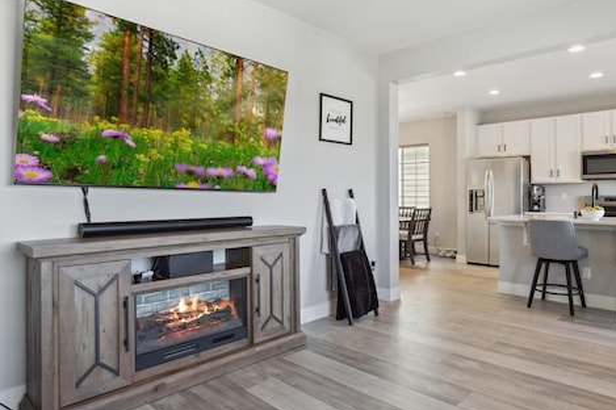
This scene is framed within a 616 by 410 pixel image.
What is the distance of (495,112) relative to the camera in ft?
22.3

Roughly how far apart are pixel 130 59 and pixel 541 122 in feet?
19.6

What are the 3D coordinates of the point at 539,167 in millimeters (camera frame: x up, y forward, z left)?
(599, 6103, -3704)

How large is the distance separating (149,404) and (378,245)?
2.70m

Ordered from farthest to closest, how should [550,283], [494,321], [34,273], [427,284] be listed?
[427,284]
[550,283]
[494,321]
[34,273]

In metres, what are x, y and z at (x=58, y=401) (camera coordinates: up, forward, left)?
(-0.93, 2.08, 1.17)

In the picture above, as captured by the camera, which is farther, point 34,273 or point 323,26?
point 323,26

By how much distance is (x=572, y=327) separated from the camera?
3.31 meters

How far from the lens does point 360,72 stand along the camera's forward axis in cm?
416

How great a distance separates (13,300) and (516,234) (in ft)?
14.8

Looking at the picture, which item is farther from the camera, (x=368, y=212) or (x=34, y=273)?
(x=368, y=212)

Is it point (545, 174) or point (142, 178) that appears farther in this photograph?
point (545, 174)

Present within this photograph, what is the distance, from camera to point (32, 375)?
7.22ft

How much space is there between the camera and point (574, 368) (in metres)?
2.52

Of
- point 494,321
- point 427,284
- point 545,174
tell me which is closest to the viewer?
point 494,321

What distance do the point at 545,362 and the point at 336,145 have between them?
2.48 meters

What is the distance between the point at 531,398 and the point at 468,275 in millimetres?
3619

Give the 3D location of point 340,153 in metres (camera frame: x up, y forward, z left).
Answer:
(0.52, 3.96, -0.34)

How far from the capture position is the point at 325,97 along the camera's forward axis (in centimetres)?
377

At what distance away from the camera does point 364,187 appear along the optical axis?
422 centimetres

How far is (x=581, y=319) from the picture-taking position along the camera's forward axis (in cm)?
350

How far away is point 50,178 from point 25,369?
3.37ft

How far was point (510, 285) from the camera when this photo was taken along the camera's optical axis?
14.7 ft
